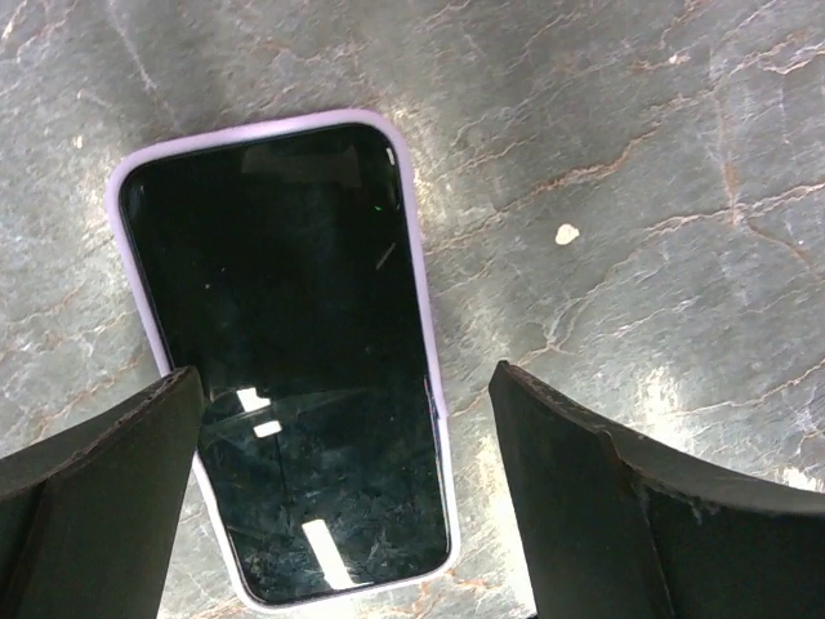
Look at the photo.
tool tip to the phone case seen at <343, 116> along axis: 4.4cm
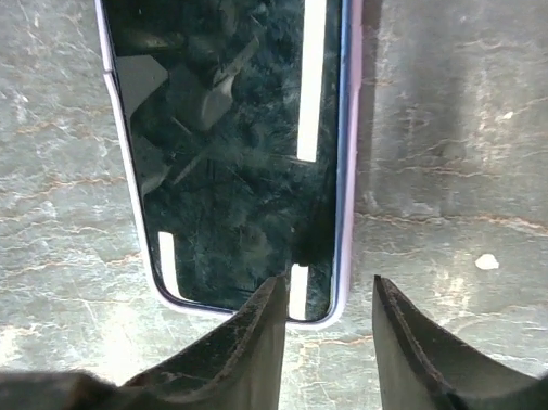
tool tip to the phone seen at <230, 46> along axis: 5.0cm
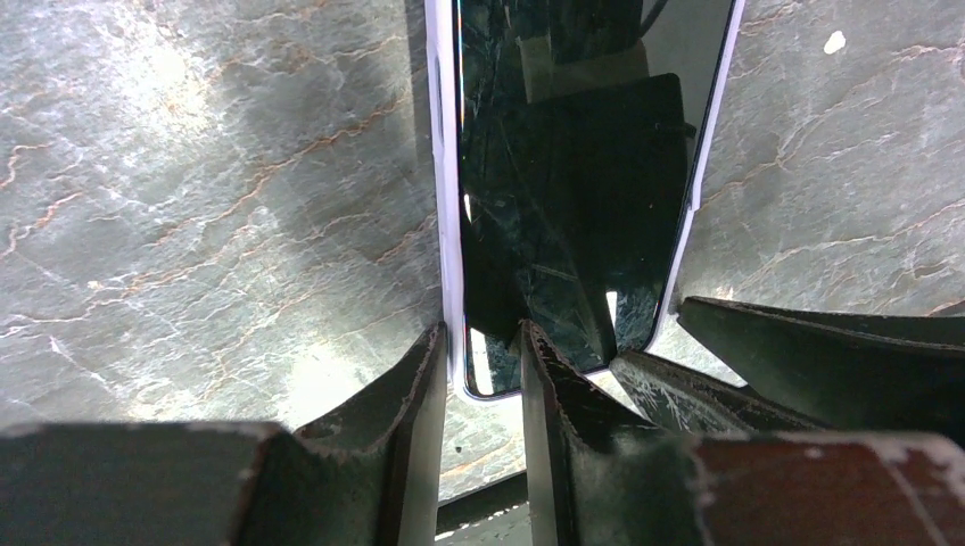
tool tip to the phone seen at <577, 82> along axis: 2.9cm
